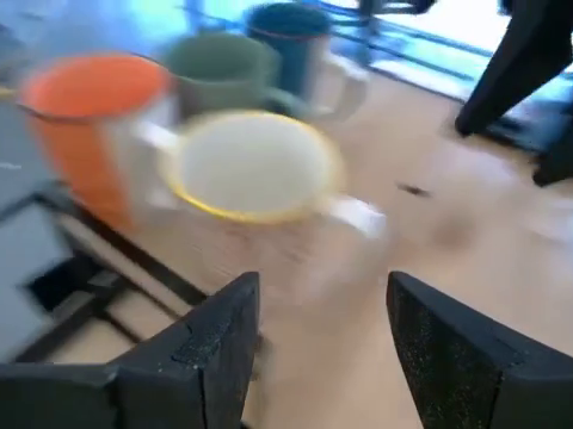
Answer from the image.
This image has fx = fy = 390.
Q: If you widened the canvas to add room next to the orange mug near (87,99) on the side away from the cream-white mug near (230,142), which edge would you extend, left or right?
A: left
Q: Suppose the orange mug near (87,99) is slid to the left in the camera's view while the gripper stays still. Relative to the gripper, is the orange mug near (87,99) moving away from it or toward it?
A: away from it
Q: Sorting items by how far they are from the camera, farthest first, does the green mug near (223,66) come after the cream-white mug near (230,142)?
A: no
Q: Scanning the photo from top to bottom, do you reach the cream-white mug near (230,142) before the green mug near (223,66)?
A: no
